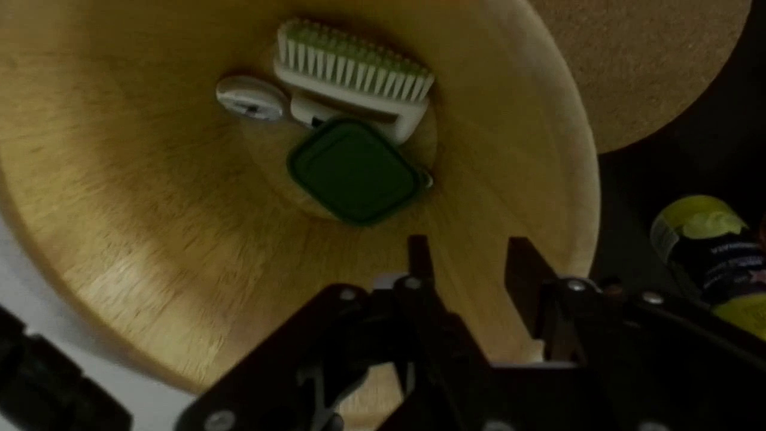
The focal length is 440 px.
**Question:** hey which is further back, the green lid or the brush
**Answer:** The green lid.

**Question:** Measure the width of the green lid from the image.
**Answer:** 8.9 centimeters.

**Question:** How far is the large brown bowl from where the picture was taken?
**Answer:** 31.2 centimeters.

